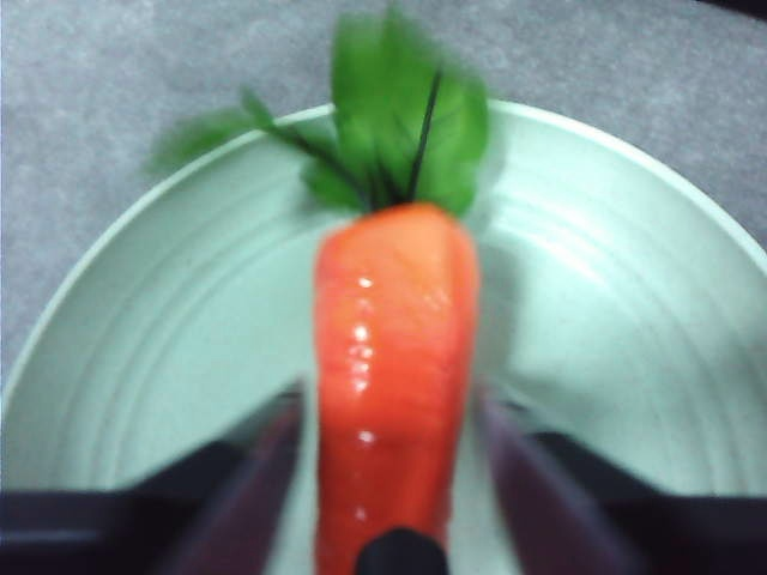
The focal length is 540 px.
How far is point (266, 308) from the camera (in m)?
0.164
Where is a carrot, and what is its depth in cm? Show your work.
Pixel: (398, 272)
Endpoints: (319, 389), (465, 389)
Apparent span = 465 - 319 = 146 px
True span ≈ 3.0 cm
Distance from the camera = focal length × true span / apparent span = 540 × 3.0 / 146 = 11.1 cm
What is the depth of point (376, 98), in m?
0.132
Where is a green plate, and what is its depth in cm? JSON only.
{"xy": [624, 322], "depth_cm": 14.5}
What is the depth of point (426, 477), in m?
0.105
